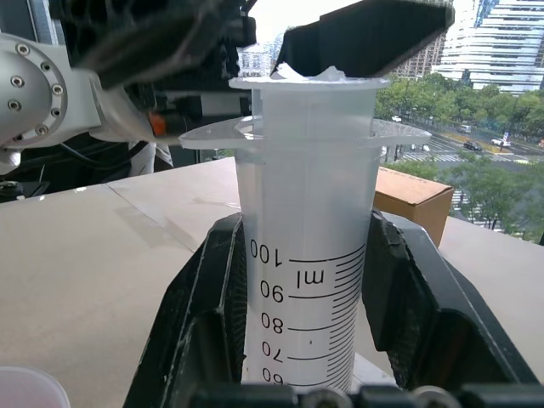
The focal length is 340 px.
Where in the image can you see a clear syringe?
(305,280)

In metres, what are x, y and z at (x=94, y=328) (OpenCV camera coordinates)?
(-0.150, 0.109, 0.290)

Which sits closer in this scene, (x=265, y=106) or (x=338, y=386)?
(x=265, y=106)

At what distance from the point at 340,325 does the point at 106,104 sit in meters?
0.16

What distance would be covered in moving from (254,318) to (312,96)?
59mm

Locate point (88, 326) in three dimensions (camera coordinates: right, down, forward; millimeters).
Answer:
(-156, 108, 291)

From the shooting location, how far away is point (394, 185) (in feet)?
1.24

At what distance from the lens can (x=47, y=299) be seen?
12.77 inches

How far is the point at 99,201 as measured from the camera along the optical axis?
54.4 cm

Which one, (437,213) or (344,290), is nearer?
(344,290)

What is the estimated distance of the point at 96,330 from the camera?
0.29m

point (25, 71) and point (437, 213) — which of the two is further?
point (437, 213)

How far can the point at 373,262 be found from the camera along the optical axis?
0.08m

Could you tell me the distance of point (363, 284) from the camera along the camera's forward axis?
9.1 centimetres

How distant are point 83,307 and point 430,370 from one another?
1.085 ft

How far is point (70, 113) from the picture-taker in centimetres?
18.0

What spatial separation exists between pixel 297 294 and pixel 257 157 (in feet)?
0.11

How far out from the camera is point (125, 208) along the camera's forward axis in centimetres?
51.8
